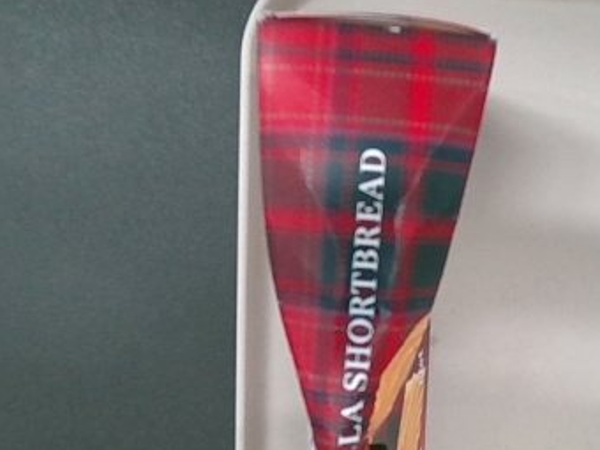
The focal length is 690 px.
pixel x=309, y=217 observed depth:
117 millimeters
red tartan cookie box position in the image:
x=367, y=247
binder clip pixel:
No binder clip visible
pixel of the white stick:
White stick not visible
